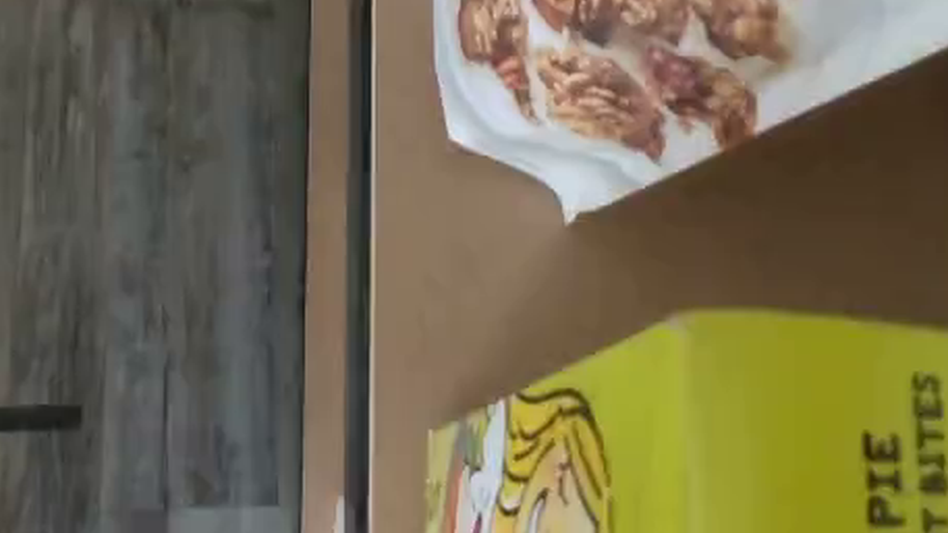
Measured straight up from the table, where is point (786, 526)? 6.1 inches
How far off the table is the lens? 11.0 inches
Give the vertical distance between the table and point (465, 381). 0.0 inches
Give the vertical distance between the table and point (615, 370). 5.1 inches
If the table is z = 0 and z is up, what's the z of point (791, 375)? 6.1 inches
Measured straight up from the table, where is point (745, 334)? 6.1 inches
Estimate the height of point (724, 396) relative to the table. 6.0 inches
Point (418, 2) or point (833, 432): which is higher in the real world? point (833, 432)
